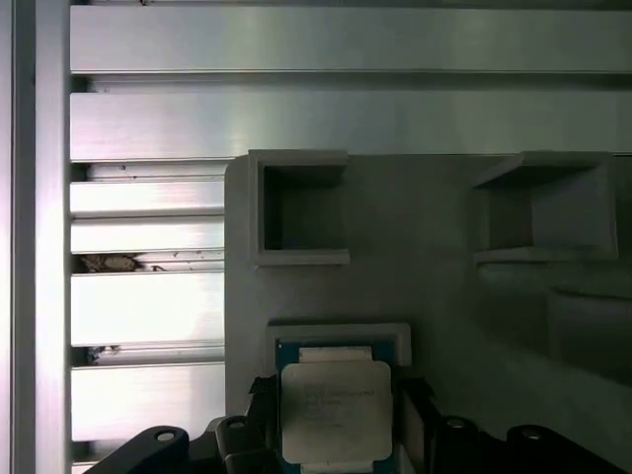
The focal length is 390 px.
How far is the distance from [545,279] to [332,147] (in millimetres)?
112

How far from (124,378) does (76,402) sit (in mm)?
23

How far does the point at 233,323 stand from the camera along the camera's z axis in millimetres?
163

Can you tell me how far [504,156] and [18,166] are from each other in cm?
21.5

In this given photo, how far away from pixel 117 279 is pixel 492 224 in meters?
0.17

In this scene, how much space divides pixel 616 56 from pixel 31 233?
0.921ft

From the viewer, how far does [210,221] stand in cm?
17.2

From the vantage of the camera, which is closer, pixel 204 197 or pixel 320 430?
pixel 320 430

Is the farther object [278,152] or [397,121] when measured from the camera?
[397,121]

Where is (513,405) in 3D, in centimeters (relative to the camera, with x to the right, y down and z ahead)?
(8.6, 7.1, 16.9)

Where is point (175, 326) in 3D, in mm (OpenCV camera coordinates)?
(-61, 37, 169)

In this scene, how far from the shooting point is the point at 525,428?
0.11 metres

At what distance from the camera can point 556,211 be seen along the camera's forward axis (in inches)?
6.13

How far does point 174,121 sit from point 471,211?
0.14 m

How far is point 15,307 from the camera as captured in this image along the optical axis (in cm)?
16.5

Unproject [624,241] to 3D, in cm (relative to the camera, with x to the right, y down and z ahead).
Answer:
(13.9, 0.0, 17.3)

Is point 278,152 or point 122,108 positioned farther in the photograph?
point 122,108

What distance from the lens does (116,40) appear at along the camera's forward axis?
0.564 ft

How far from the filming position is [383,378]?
151 mm

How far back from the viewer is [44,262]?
16.7 cm

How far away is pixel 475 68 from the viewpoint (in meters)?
0.18
